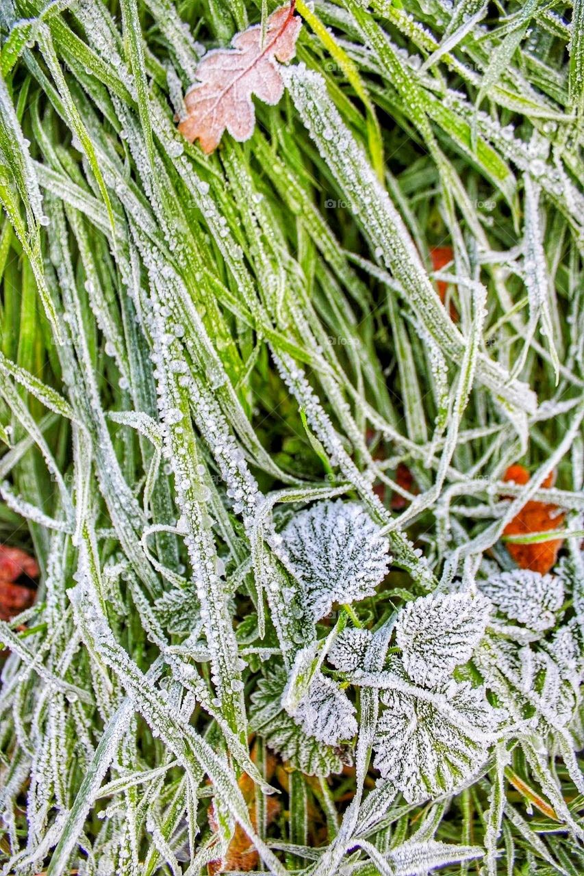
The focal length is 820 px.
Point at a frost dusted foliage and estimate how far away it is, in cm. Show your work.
Location: (335, 554)
Endpoints: (327, 502), (343, 601)
Span in pixels = sqrt((343 - 327)^2 + (601 - 502)^2) = 100 px
True span: about 3.0 cm
Distance = focal length * true span / span in pixels = 820 * 3.0 / 100 = 24.6 cm
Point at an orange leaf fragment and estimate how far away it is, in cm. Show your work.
Location: (533, 524)
Endpoints: (522, 465), (541, 574)
Span in pixels = sqrt((541 - 522)^2 + (574 - 465)^2) = 111 px
True span: about 3.7 cm
Distance = focal length * true span / span in pixels = 820 * 3.7 / 111 = 27.3 cm
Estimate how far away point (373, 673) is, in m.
0.240
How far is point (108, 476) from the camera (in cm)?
25.9
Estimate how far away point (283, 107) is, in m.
0.255
